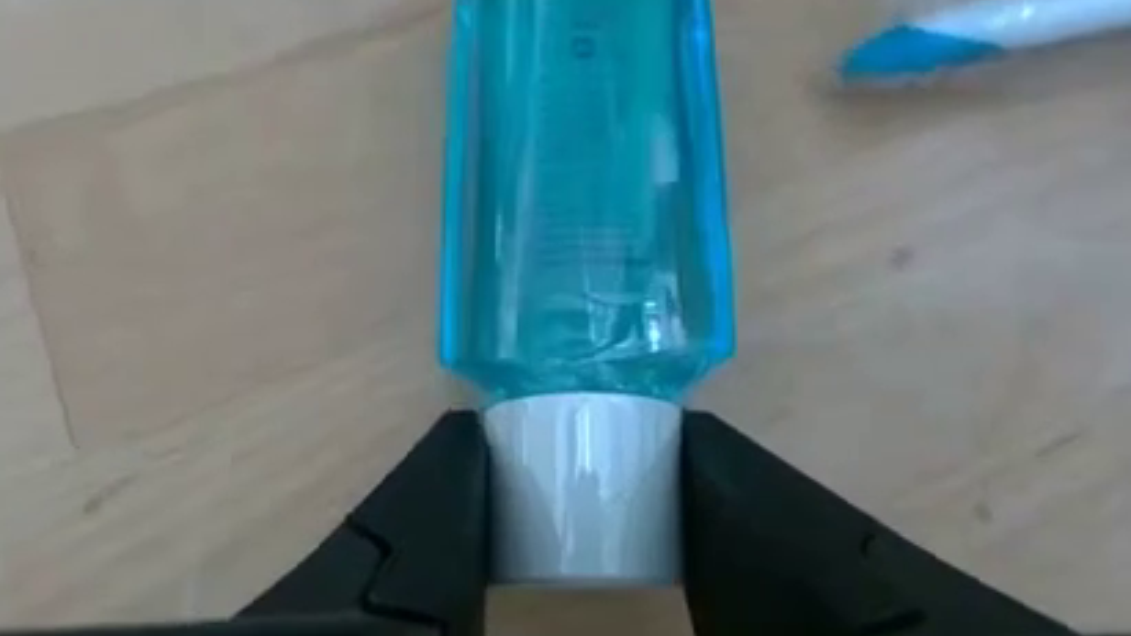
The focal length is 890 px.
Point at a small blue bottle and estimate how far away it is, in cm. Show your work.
Pixel: (584, 207)
Edge pixels: (444, 234), (725, 234)
Apparent span = 725 - 444 = 281 px
Physical span ≈ 3.4 cm
Depth = focal length * physical span / apparent span = 890 * 3.4 / 281 = 10.8 cm
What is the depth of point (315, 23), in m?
0.142
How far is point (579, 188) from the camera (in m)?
0.104
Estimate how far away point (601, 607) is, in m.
0.115
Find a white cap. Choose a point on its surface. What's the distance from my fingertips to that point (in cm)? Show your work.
Where the fingertips would meet: at (585, 445), depth ≈ 11.0 cm
White cap: at (584, 447), depth ≈ 9.5 cm
Ahead = object depth - fingertip depth = 9.5 - 11.0 = -1.5 cm
Right of the fingertips ≈ -0.1 cm
Down from the fingertips ≈ -0.2 cm
Straight-line distance = sqrt(ahead^2 + right^2 + down^2) = sqrt((-1.5)^2 + (-0.1)^2 + (-0.2)^2) = 1.5 cm
